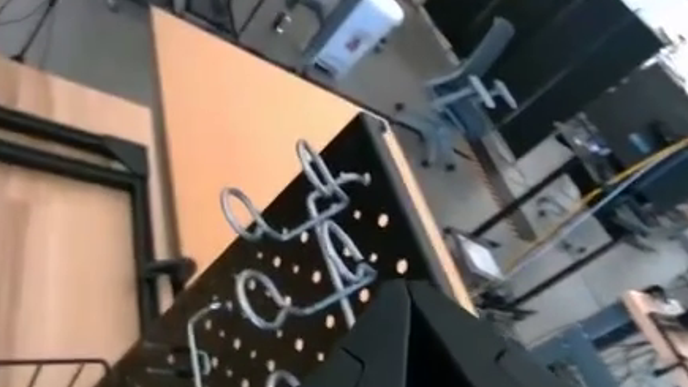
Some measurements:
Operator: Estimate the distance between the camera and the spot at (391, 174).
a. 0.24 m
b. 0.17 m
Robot: a
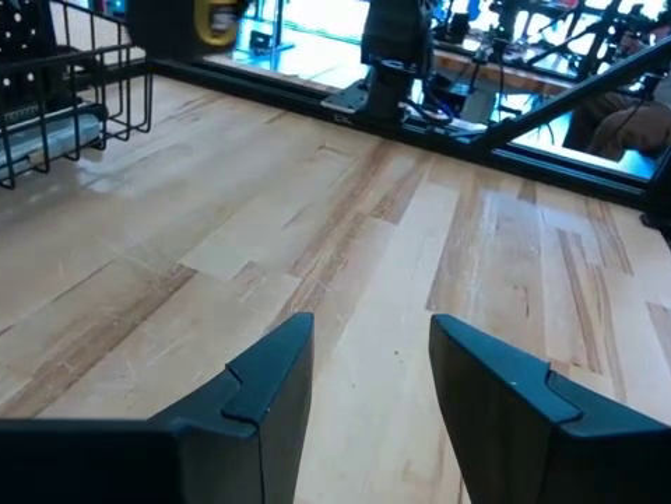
Operator: Estimate the distance between the camera and the spot at (484, 150).
a. 0.40 m
b. 0.19 m
c. 0.28 m
d. 0.59 m
Robot: d
